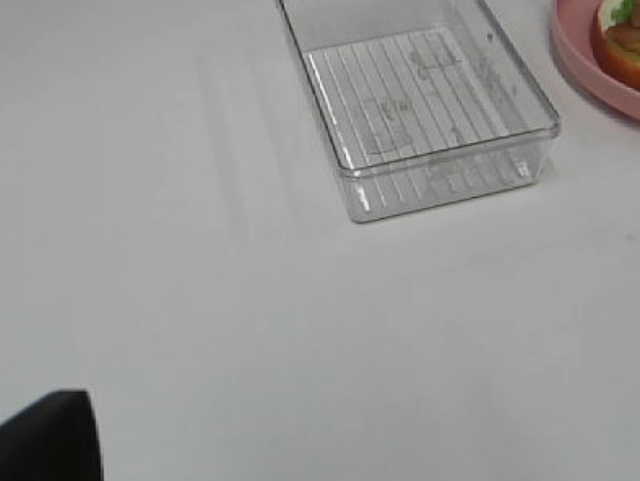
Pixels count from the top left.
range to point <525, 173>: 18.8 inches
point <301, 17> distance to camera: 22.3 inches
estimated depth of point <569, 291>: 17.0 inches
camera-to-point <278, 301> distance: 17.4 inches
